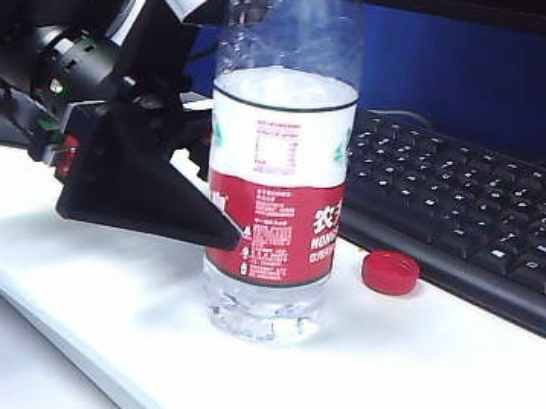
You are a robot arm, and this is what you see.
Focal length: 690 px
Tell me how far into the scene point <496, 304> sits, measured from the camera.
Maybe 400 millimetres.
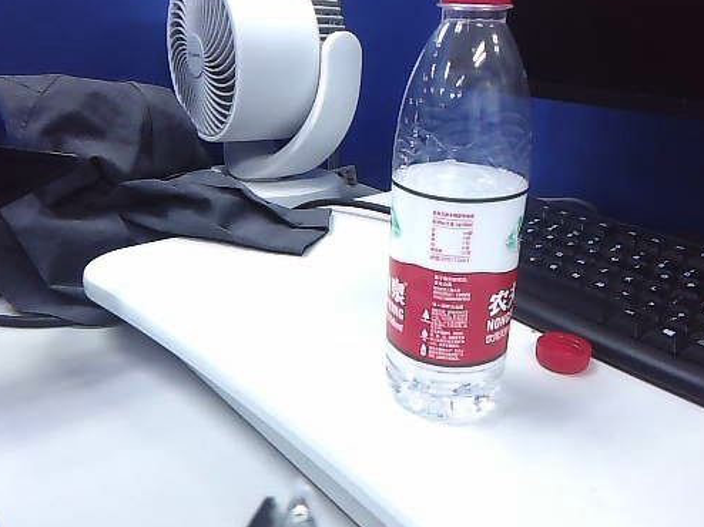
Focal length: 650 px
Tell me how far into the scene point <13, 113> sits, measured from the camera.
Maybe 551 millimetres.
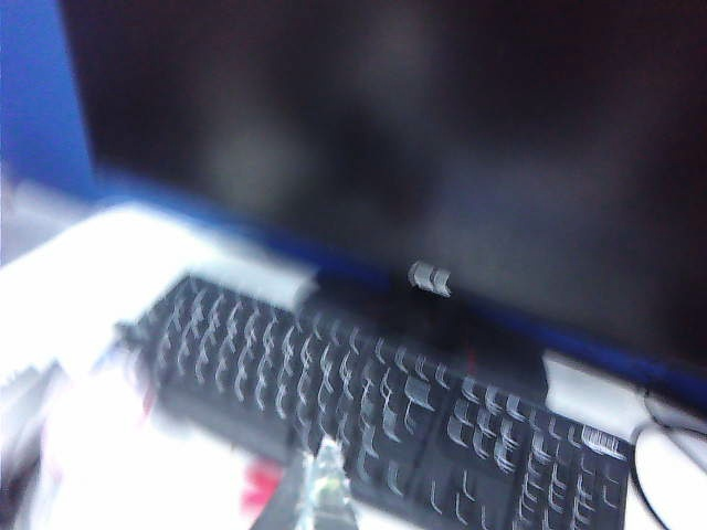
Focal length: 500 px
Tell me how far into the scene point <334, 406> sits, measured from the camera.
Maybe 411 millimetres.
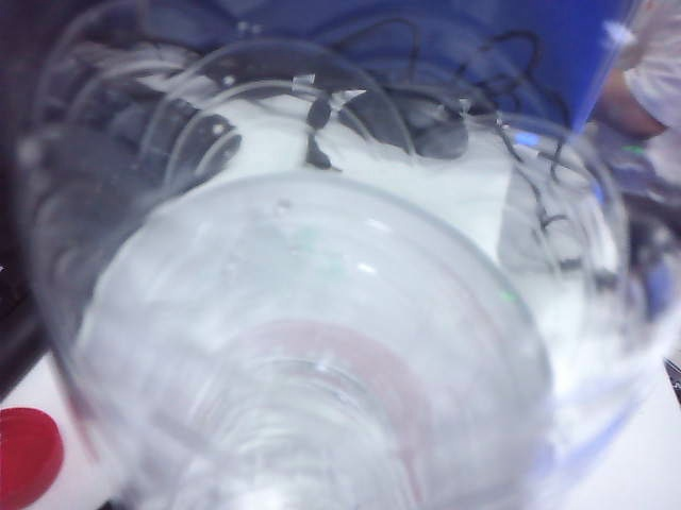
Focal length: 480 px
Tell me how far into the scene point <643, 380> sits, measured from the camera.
Maybe 305 millimetres.
